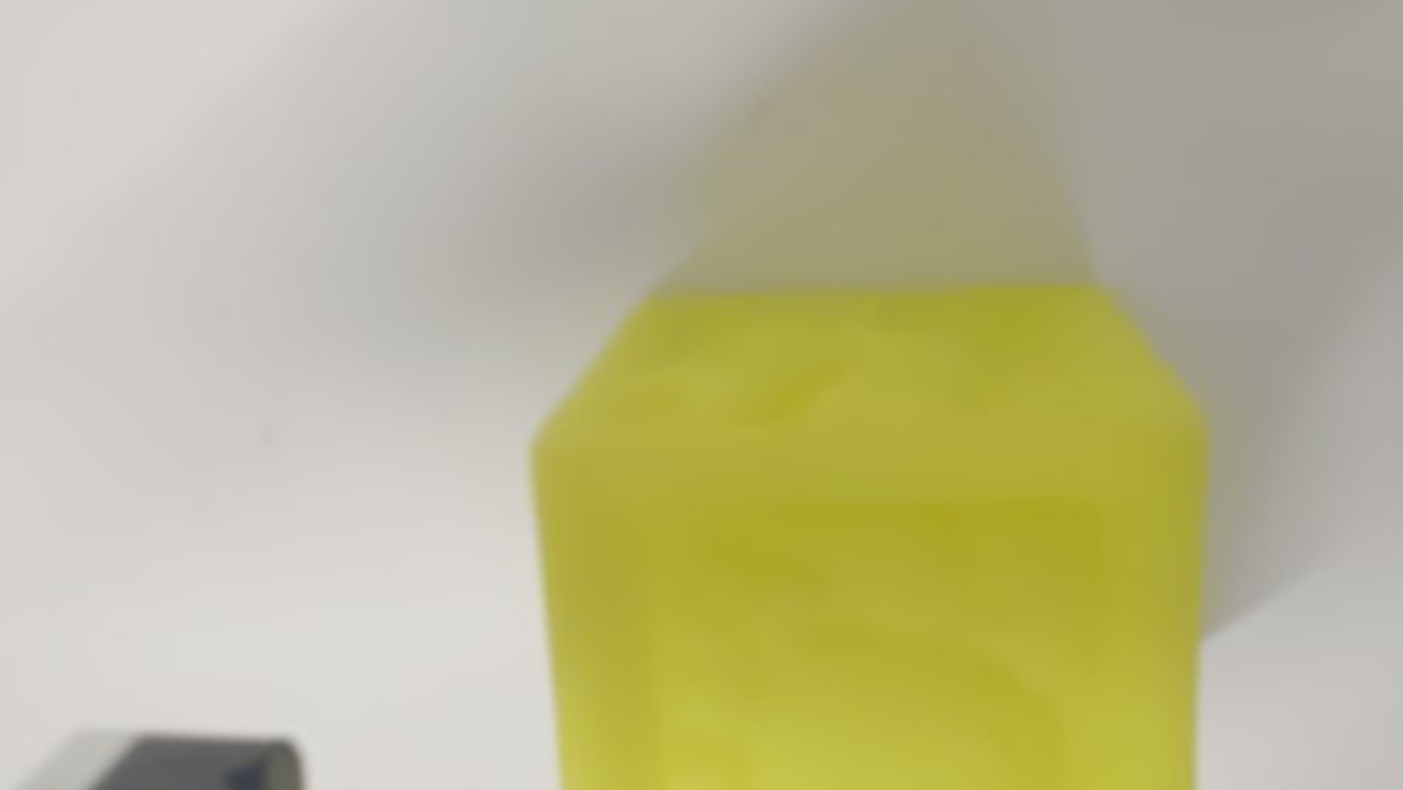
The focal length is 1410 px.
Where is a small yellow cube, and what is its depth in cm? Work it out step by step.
Pixel: (875, 539)
Edges: (551, 646), (1193, 640)
Size in pixels = √((1193 − 551)² + (646 − 640)²) = 642 px
True size ≈ 5.2 cm
Depth = focal length × true size ÷ size in pixels = 1410 × 5.2 ÷ 642 = 11.4 cm
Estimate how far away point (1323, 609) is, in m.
0.173
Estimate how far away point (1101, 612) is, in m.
0.115
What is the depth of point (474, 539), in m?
0.172
